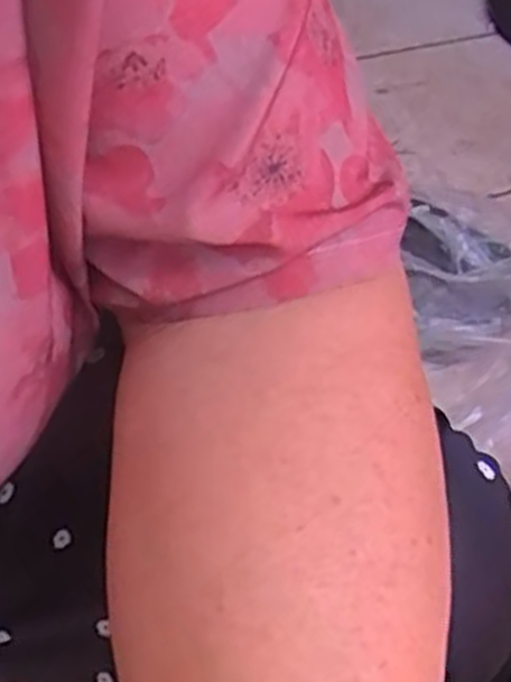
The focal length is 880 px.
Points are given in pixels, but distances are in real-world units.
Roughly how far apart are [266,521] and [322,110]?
0.109m

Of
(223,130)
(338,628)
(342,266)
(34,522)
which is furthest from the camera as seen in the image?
(34,522)

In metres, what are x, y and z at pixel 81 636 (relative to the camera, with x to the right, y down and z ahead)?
(-0.067, 0.113, 0.344)

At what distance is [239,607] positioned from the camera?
0.197 metres

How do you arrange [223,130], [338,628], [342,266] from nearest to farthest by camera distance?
[338,628] → [223,130] → [342,266]

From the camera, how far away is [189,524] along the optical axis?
0.689 feet

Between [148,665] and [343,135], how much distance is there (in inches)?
5.73

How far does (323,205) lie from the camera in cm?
23.8

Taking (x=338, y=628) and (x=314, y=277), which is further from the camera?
(x=314, y=277)

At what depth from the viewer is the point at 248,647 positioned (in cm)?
19.3

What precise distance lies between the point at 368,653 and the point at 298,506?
3.4 cm

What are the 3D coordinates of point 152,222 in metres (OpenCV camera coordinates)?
(-0.026, -0.030, 0.224)

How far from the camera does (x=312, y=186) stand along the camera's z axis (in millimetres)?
235

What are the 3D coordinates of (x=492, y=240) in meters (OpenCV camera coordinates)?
(0.276, -0.117, 1.013)

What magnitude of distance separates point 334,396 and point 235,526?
0.133 ft

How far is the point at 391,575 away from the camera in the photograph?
0.675ft

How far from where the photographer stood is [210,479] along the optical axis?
21.4 centimetres

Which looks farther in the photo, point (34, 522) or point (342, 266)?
point (34, 522)

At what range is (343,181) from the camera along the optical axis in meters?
0.243

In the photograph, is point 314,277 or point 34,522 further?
point 34,522

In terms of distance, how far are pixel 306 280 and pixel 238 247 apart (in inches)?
0.81

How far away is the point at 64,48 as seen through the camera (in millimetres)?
189

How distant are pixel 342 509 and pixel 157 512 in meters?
0.046
